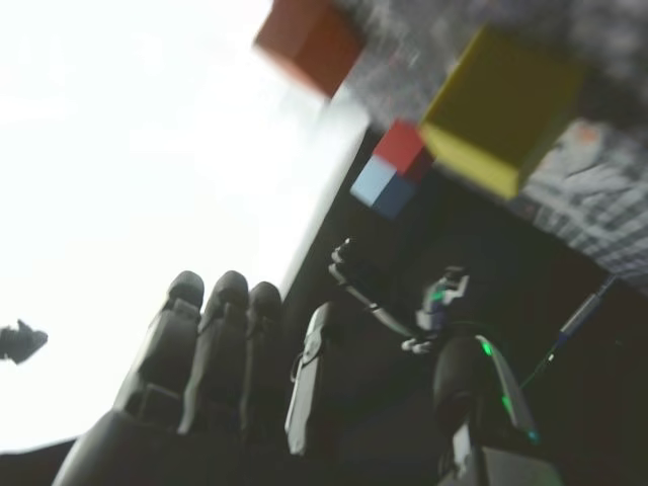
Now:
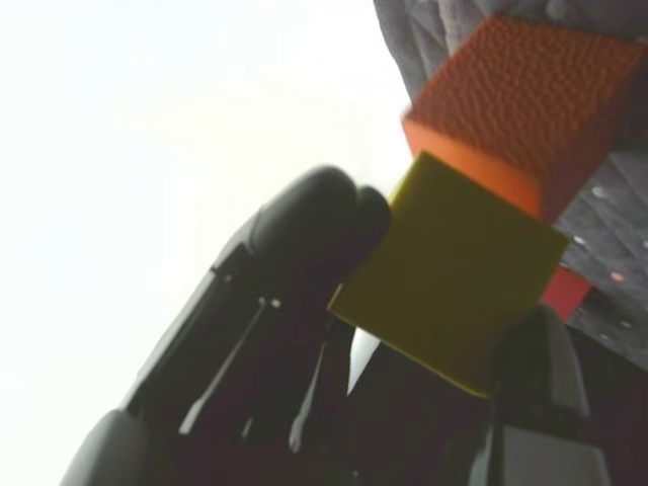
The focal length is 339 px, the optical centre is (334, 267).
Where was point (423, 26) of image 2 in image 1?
out of view
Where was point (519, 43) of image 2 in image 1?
out of view
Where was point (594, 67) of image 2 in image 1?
out of view
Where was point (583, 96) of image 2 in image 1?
out of view
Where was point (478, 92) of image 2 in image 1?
out of view
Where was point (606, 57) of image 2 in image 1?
out of view
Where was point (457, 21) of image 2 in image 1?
out of view
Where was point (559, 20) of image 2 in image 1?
out of view
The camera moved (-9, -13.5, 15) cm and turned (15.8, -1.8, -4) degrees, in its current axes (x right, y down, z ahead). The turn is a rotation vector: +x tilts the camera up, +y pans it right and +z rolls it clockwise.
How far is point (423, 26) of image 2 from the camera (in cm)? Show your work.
Same point in image 1: out of view, so can't triangulate
Depth by eye ≈ 12.9 cm
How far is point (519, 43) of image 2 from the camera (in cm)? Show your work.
Same point in image 1: out of view, so can't triangulate
Depth by eye ≈ 10.1 cm
